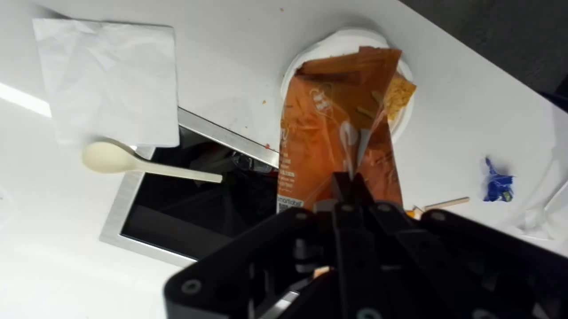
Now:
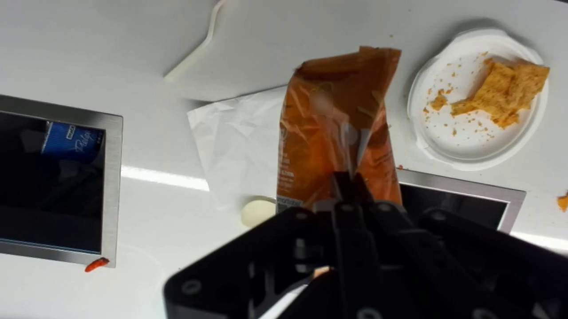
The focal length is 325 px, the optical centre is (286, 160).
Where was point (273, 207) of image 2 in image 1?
[122, 155]
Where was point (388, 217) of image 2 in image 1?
on the gripper
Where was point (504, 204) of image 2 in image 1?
hidden
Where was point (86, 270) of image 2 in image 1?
out of view
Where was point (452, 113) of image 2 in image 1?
hidden
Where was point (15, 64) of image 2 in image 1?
out of view
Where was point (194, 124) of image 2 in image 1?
[41, 36]
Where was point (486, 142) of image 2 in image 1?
hidden
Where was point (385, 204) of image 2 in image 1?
on the gripper
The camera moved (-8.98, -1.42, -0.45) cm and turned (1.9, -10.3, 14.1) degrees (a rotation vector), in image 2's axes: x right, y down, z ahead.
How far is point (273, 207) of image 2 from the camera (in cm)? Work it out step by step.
Same point in image 1: (122, 155)
Lens distortion: small
Corrected for the turn = (122, 155) rotated by (-1.9, 10.3, -14.1) degrees = (194, 196)
Parallax in x = 194 − 273 = -79 px
Pixels from centre = 194 − 286 = -92 px
Depth = (focal length × move right − pixels from centre × move ahead) ÷ parallax = (325 × (-8.98) − (-92) × (-0.45)) ÷ (-79) = (-2918.5 − 41.4) ÷ (-79) = -2959.9 ÷ (-79) = 37.5 cm
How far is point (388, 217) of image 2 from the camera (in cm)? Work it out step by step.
Same point in image 1: it moves with the camera, so can't triangulate
Estimated depth ≈ 12.2 cm
